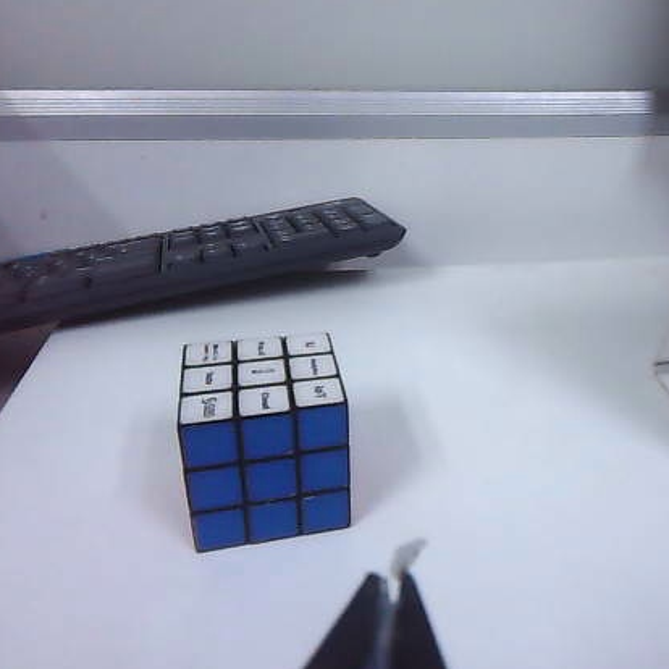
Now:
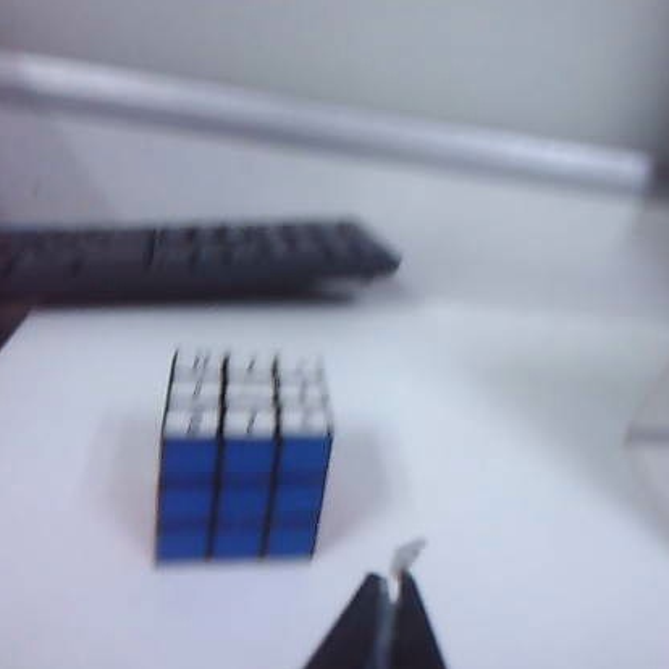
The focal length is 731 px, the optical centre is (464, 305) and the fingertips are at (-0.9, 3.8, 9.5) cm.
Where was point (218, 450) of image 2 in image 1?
[236, 434]
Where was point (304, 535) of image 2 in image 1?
[339, 506]
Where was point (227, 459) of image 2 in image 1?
[246, 444]
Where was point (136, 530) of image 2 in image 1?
[175, 520]
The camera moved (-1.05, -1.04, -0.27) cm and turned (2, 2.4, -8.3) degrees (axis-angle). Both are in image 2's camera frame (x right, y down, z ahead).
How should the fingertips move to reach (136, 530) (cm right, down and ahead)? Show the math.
Match in image 1: (175, 520)
Lens distortion: small
Without the rotation = (175, 520) rotated by (-2, -2.4, 8.3) degrees = (105, 505)
Shift in x = 105 - 136 = -31 px
Pixels from centre = 105 - 464 = -359 px
Depth = (focal length × move right - pixels from centre × move ahead) / shift = (731 × (-1.05) - (-359) × (-0.27)) / (-31) = (-767.55 - 96.93) / (-31) = -864.48 / (-31) = 27.9 cm
Right of the camera = (x - centre x) × depth / focal length = (136 - 464) × 27.9 / 731 = -12.5 cm
Down from the camera = (y - centre y) × depth / focal length = (530 - 305) × 27.9 / 731 = 8.6 cm
From the fingertips = (right, down, depth) - fingertips = (-12.5, 8.6, 27.9) - (-0.9, 3.8, 9.5) = (-11.6, 4.8, 18.4) cm
Between the fingers? no
